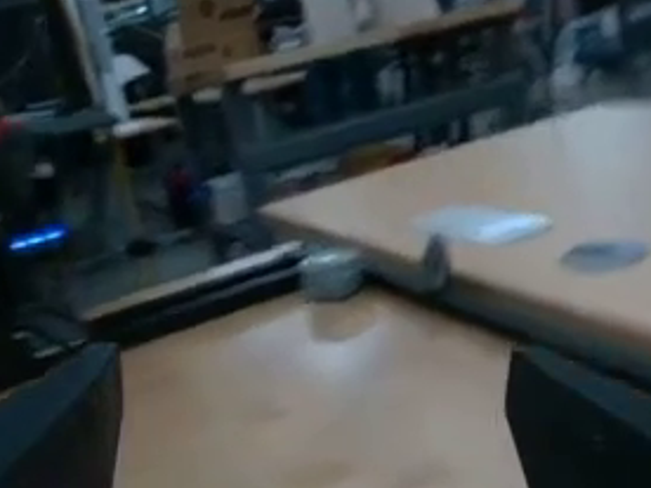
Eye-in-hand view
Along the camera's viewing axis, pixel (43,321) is 72.9 centimetres out.
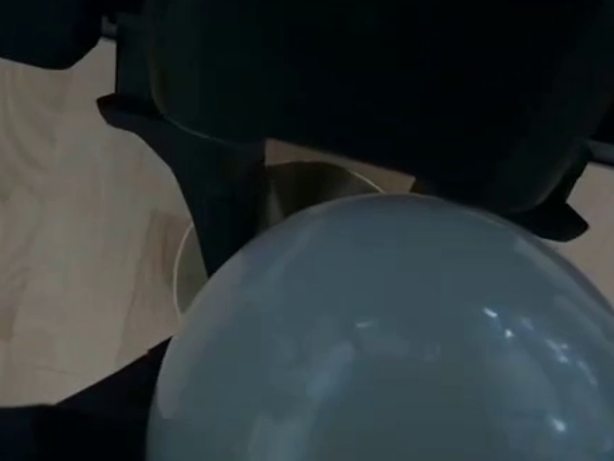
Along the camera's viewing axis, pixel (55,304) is 18.2 centimetres out.
